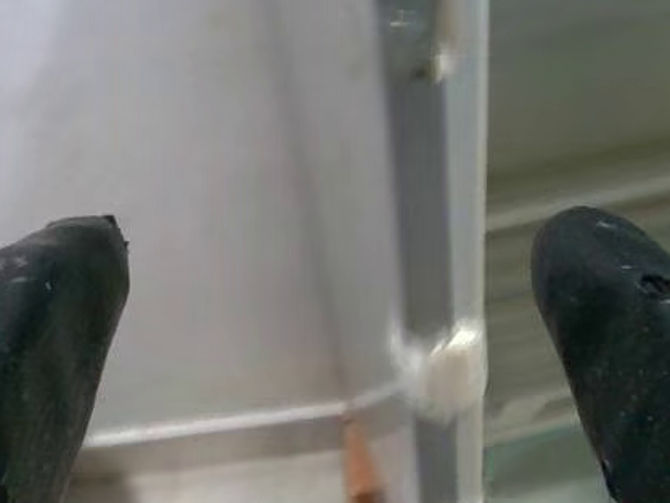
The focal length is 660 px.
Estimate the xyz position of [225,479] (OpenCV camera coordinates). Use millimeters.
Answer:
(-150, 310, 902)

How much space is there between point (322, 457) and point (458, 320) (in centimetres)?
74.3

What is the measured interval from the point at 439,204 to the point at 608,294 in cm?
10.9

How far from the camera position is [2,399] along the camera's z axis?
0.060 m

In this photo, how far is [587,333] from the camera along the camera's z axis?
88 mm

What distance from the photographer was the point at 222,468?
2.976ft

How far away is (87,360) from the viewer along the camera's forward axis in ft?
0.277

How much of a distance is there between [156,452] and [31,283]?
857mm

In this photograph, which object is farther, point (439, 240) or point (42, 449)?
point (439, 240)

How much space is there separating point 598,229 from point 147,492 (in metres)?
0.932

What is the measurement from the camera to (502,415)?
0.431 metres

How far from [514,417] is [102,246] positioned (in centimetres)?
38.3

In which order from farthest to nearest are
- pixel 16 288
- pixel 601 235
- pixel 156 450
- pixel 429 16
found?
pixel 156 450, pixel 429 16, pixel 601 235, pixel 16 288

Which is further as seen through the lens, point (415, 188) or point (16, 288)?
point (415, 188)

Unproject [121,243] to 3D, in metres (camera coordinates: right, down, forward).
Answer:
(-0.034, -0.001, 0.103)

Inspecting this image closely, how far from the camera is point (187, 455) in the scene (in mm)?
868

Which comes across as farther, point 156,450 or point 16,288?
point 156,450

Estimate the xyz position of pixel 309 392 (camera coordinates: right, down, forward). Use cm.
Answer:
(-3.4, 17.7, 83.6)

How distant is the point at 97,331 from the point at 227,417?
2.555 feet

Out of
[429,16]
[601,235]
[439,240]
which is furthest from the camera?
[439,240]

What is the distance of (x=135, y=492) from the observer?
0.913m

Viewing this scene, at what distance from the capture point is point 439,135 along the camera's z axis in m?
0.174

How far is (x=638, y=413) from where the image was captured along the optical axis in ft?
0.254
